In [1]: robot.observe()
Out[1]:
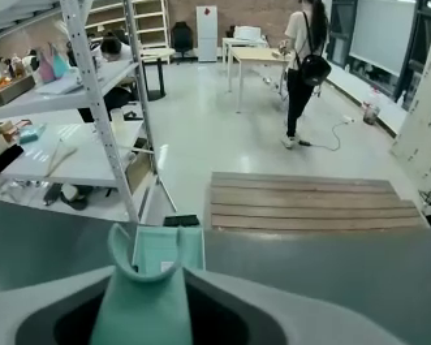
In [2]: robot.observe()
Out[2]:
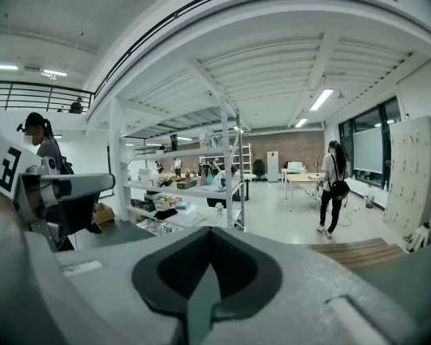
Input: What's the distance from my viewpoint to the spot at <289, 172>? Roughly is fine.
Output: 4.2 metres
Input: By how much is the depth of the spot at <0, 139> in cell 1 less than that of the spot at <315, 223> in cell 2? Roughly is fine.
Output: 1.1 metres
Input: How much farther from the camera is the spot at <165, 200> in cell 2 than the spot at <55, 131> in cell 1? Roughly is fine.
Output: 0.9 metres
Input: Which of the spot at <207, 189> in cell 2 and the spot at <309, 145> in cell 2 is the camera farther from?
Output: the spot at <309, 145> in cell 2
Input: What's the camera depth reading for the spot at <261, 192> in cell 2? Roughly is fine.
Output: 4.3 metres
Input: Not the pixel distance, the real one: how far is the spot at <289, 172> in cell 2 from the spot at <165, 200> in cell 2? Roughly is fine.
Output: 4.3 metres
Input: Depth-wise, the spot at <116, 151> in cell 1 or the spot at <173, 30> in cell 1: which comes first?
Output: the spot at <116, 151> in cell 1
